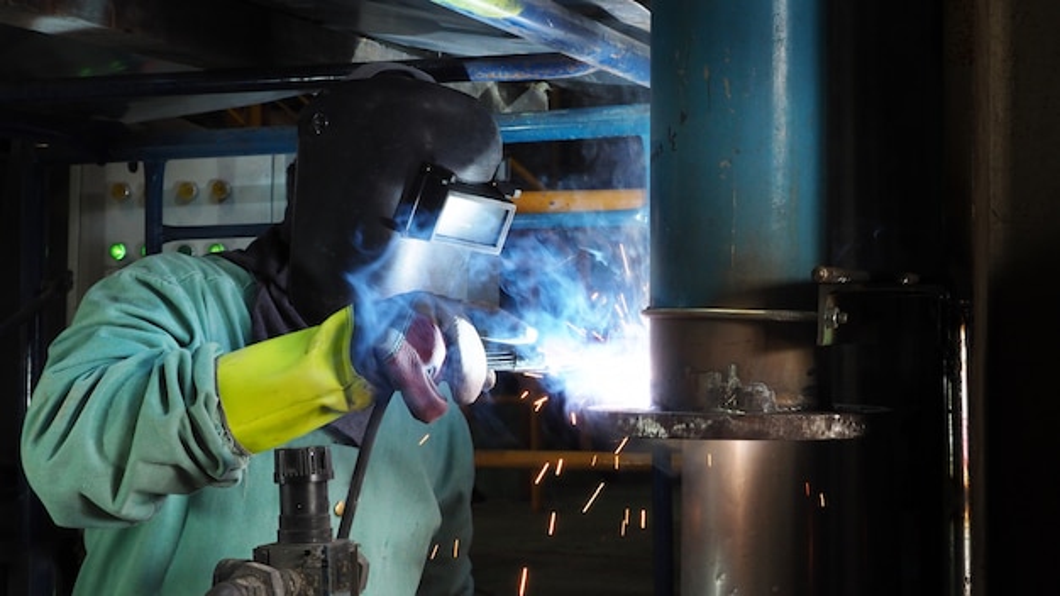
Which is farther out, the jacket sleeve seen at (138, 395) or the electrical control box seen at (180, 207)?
Probably the electrical control box.
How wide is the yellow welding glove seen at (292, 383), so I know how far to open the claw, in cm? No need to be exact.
16 centimeters, roughly.
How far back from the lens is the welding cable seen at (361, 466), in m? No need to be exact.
Somewhere near 2.31 meters.
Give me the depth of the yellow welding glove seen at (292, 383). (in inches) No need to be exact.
That's 86 inches.
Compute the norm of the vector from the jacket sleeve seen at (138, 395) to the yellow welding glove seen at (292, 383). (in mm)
My estimate is 208 millimeters.
